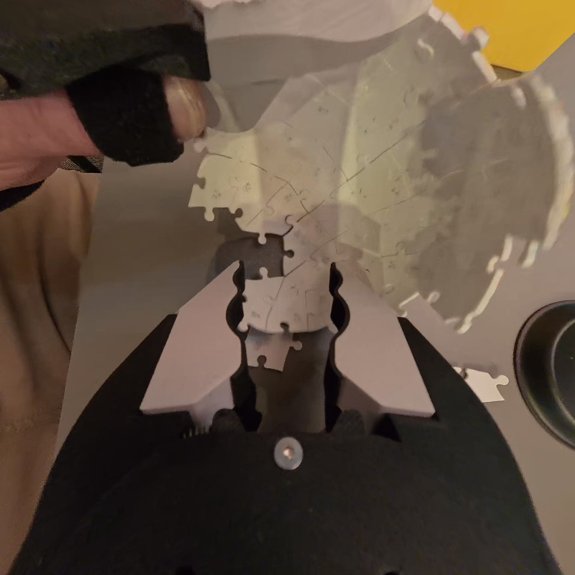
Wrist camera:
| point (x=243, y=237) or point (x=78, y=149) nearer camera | point (x=78, y=149) |
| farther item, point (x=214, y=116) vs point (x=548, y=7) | point (x=548, y=7) |
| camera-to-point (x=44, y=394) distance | 15.3 cm |
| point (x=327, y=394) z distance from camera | 14.4 cm |
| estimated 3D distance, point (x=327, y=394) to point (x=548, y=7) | 28.6 cm |
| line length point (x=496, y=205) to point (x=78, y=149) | 12.8 cm |
